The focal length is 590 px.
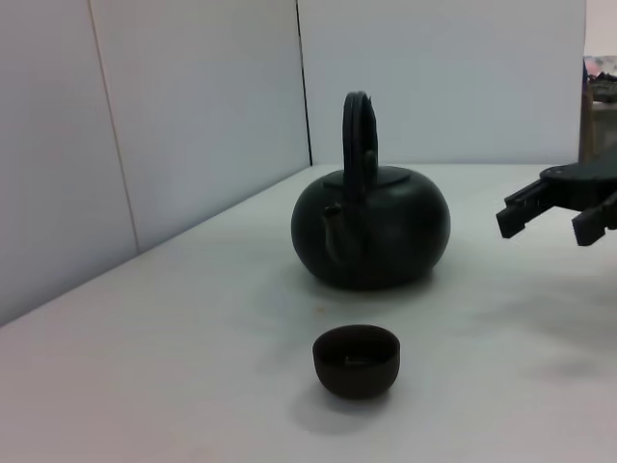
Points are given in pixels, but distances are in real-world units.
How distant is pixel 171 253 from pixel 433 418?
387 mm

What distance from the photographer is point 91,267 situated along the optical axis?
0.599 meters

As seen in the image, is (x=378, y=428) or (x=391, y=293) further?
(x=391, y=293)

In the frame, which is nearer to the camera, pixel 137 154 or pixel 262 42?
pixel 137 154

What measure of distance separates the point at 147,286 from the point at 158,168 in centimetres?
17.4

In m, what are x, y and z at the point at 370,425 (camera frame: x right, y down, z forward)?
(0.038, 0.106, 0.324)

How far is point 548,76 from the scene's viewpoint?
78.6 centimetres

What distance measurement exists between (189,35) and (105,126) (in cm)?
17.1

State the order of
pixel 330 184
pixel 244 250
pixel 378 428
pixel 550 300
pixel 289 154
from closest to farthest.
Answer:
pixel 378 428 < pixel 550 300 < pixel 330 184 < pixel 244 250 < pixel 289 154

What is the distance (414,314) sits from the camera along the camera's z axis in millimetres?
440

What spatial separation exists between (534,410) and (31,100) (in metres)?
0.470

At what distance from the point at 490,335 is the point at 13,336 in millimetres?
371

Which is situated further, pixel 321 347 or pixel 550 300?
pixel 550 300

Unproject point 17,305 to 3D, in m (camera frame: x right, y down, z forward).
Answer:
(-0.254, 0.065, 0.531)

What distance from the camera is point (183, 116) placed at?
0.698 metres

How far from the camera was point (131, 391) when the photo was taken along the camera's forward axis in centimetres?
38.3

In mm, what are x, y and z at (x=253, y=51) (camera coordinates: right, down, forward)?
(-67, -250, 811)

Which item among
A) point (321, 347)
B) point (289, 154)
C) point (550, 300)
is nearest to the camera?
point (321, 347)

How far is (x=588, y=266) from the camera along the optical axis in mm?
489

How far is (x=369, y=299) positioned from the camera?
0.474 meters

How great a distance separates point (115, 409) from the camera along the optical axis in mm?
366

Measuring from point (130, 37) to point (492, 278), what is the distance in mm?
434

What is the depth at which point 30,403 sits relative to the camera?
0.382m
